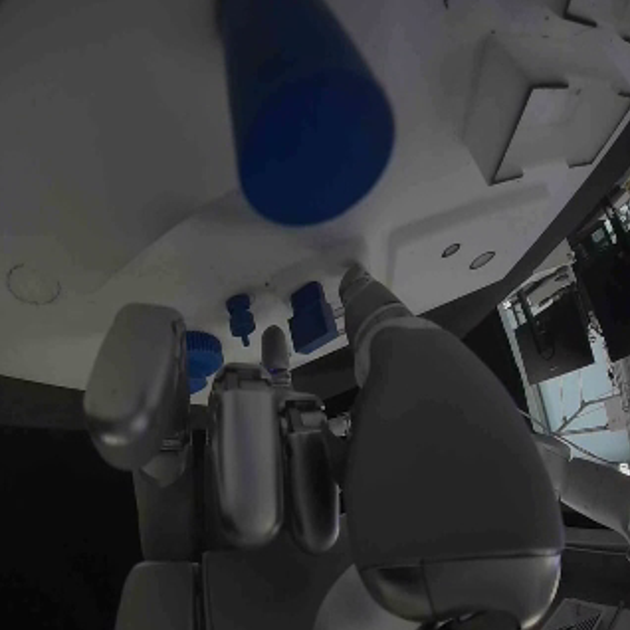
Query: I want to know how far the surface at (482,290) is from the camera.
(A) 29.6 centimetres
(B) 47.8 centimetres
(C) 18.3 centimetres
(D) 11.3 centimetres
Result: A
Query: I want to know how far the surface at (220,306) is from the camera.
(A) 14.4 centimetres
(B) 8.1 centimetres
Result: A
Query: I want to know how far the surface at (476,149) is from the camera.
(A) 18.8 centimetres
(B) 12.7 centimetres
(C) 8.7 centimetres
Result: C
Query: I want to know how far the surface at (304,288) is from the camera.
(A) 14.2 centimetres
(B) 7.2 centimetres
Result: A
